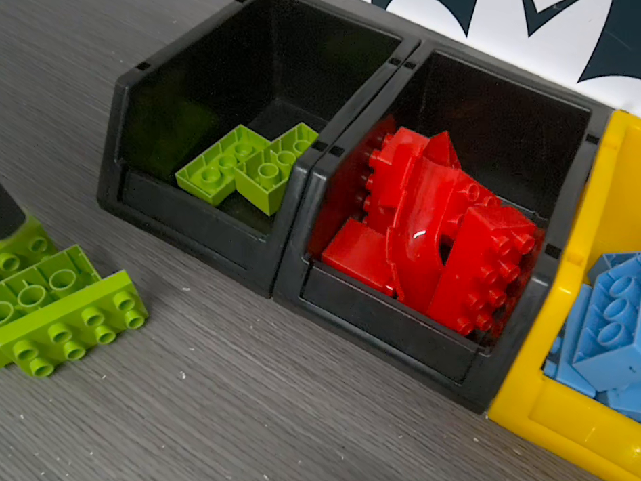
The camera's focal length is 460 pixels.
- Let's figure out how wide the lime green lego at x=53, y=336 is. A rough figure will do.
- About 3 cm.
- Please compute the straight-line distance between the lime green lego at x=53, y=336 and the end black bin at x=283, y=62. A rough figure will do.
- It's about 24 cm.
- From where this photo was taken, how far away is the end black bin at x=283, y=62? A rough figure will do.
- About 35 cm.
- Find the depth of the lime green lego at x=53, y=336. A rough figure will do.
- Approximately 22 cm.
